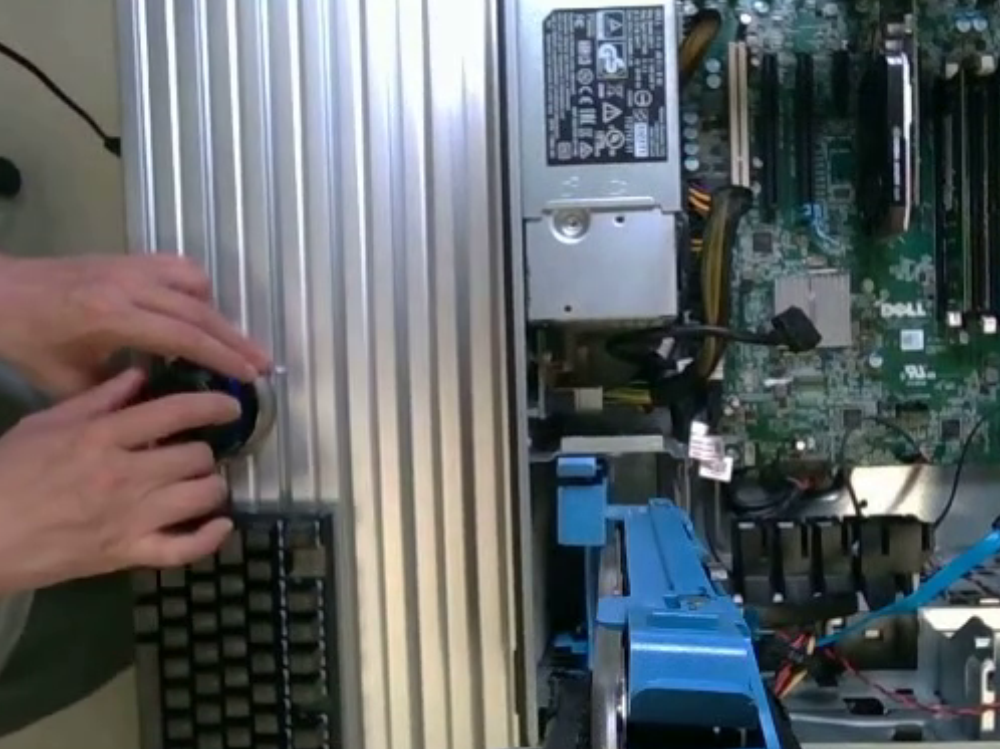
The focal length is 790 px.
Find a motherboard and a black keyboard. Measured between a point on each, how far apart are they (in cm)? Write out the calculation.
Motherboard: at (988, 167), depth: about 45.8 cm
Black keyboard: at (233, 633), depth: about 48.7 cm
Offset across the image: about 53.4 cm
Depth offset = 48.7 - 45.8 = 2.9 cm
Distance = sqrt(offset across the image^2 + depth offset^2) = sqrt(53.4^2 + 2.9^2) = 53.5 cm
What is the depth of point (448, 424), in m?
0.510
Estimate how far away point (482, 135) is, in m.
0.501
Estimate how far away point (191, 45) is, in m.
0.508
